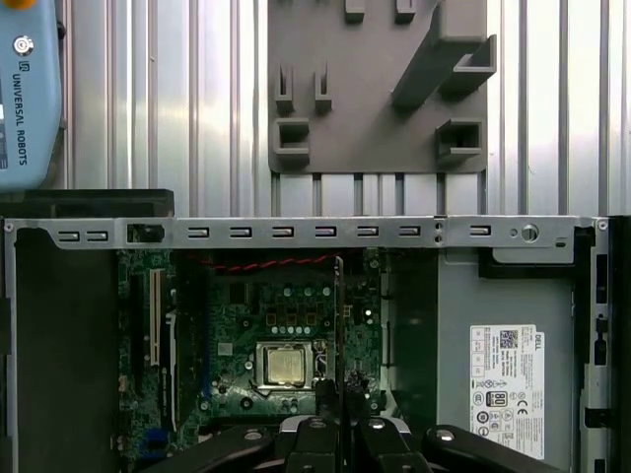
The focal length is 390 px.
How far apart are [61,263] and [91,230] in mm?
99

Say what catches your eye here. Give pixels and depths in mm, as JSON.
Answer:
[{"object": "motherboard", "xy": [247, 315], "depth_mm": 360}]

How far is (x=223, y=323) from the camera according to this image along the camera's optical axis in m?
0.36

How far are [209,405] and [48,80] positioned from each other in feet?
1.06

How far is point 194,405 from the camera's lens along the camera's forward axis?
1.075 ft

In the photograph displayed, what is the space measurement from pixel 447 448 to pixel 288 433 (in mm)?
45

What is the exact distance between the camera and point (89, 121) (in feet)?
1.21

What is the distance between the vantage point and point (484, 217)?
205mm

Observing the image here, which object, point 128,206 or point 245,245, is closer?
point 245,245

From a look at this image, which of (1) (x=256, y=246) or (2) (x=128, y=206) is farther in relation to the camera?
(2) (x=128, y=206)

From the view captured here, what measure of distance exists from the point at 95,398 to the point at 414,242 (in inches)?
11.56

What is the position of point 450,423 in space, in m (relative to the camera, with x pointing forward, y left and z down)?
(0.221, -0.077, 0.103)

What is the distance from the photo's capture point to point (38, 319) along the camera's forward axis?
24.4cm

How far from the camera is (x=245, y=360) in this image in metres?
0.36

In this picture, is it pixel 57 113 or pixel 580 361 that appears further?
pixel 57 113

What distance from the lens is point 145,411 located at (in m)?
0.36

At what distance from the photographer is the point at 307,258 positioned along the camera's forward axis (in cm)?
35.0

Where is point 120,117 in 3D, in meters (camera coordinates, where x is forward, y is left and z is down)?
(0.370, 0.184, -0.118)
